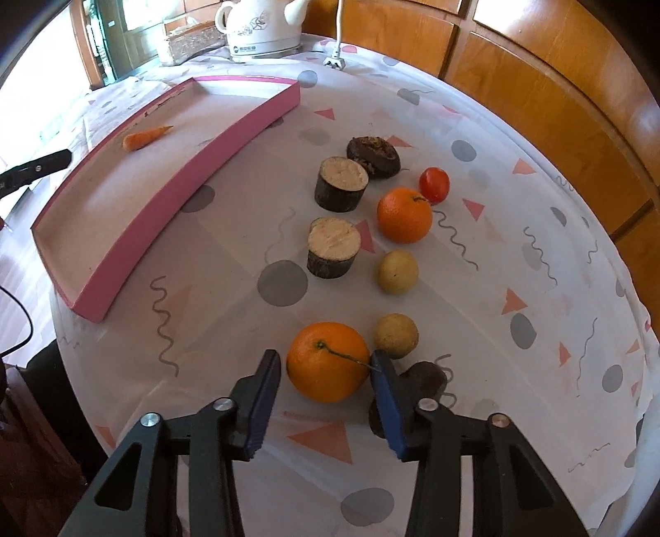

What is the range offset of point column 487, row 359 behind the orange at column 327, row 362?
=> My estimate is 0.039 m.
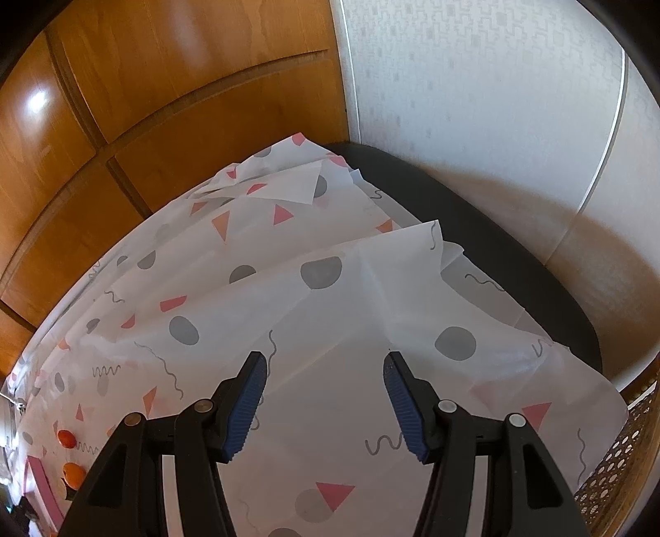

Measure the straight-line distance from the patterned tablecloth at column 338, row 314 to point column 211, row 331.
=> Roughly 0.109 m in a straight line.
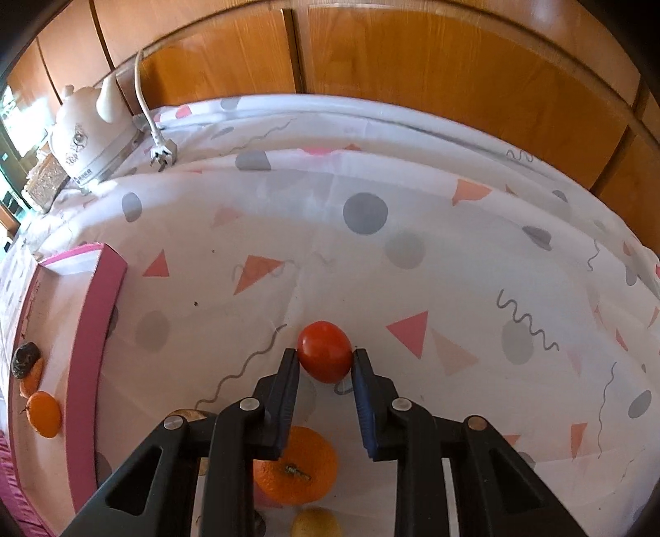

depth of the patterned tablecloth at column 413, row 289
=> It's about 0.149 m away.
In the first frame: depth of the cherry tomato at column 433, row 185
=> 0.181 m from the camera.
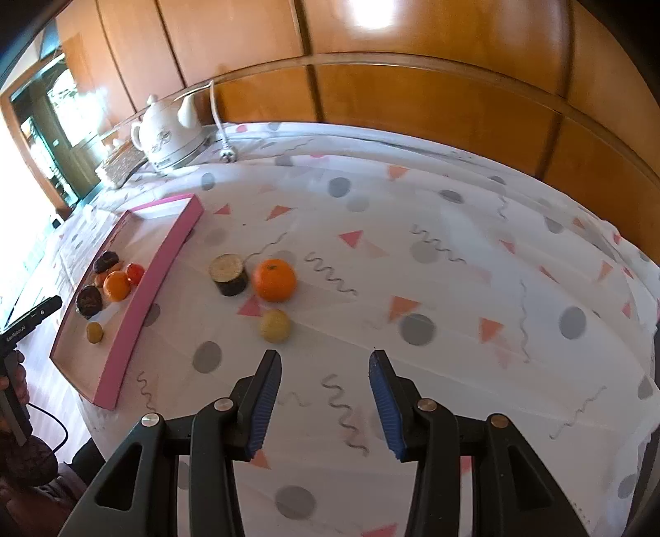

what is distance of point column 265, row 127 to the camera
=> Roughly 0.422 m from the viewpoint.
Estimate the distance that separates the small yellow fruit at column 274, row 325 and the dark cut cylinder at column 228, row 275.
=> It comes to 0.071 m.
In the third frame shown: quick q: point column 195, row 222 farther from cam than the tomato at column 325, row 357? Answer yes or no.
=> Yes
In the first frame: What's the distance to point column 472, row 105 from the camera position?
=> Close to 0.258 m.
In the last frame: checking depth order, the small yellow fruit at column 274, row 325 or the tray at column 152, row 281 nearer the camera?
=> It's the small yellow fruit.
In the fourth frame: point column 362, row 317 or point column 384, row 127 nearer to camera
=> That would be point column 362, row 317.
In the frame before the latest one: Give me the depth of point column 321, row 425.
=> Approximately 0.119 m.
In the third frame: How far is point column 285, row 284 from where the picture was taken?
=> Depth: 0.156 m.
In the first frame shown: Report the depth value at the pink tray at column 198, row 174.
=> Maybe 0.162 m.
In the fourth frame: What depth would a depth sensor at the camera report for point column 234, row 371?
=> It's about 0.200 m away.
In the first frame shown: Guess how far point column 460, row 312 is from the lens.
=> Close to 0.158 m.
